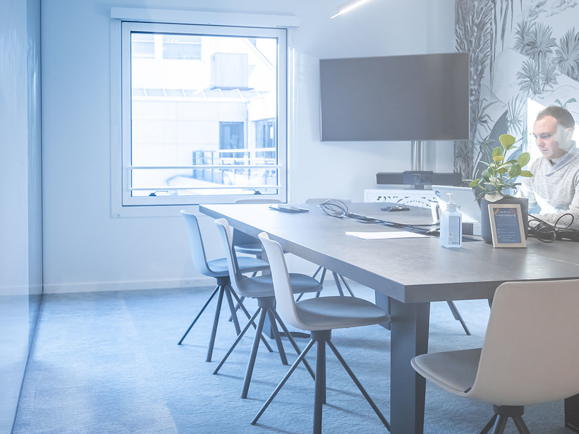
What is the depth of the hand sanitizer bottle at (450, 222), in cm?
289.3
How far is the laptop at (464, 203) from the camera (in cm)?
353.9
